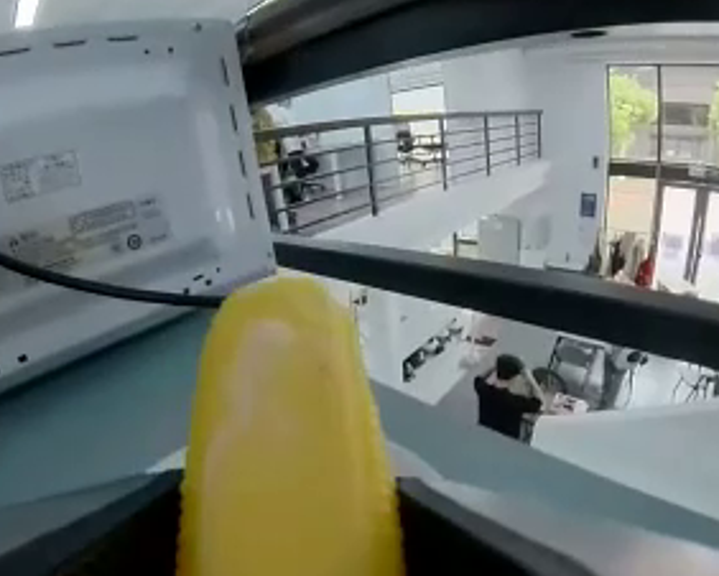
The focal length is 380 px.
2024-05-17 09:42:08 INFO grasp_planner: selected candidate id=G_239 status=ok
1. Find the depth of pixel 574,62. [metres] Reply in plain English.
Pixel 574,62 appears at a camera distance of 5.51 metres.
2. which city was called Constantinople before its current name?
Istanbul was formerly called Constantinople.
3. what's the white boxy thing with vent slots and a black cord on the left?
It looks like the back of a microwave or similar small appliance.
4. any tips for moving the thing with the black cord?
Unplug it first and keep the cord from snagging
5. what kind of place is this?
Upper level of a bright, open two-storey workspace
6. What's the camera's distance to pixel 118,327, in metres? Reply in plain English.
The distance between the camera and pixel 118,327 comes out to 0.25 metres.
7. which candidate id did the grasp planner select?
The grasp planner selected G_239.
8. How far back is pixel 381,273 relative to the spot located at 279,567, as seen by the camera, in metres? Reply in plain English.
The extra depth of pixel 381,273 over the spot located at 279,567 is 0.25 metres.
